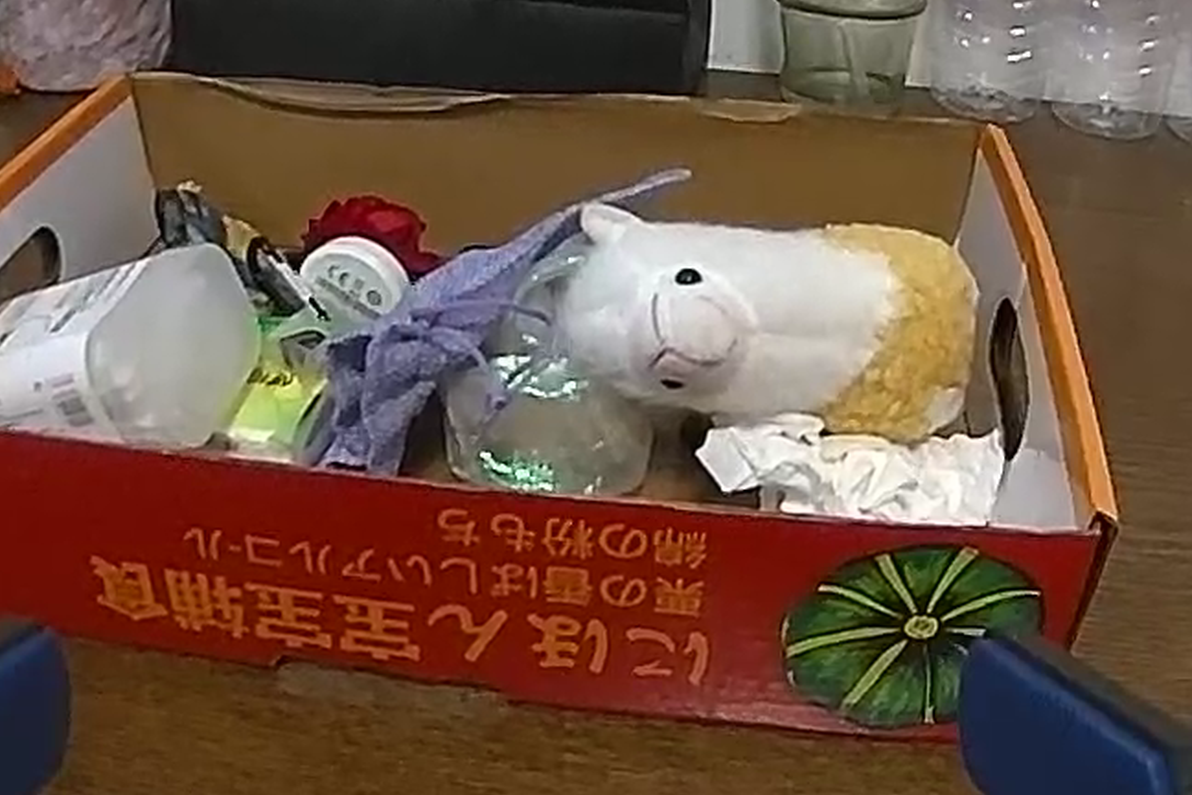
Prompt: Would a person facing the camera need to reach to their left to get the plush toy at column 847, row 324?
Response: Yes.

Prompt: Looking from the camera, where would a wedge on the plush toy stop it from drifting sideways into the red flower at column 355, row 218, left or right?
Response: Left.

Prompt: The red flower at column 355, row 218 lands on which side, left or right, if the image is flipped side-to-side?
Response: Right.

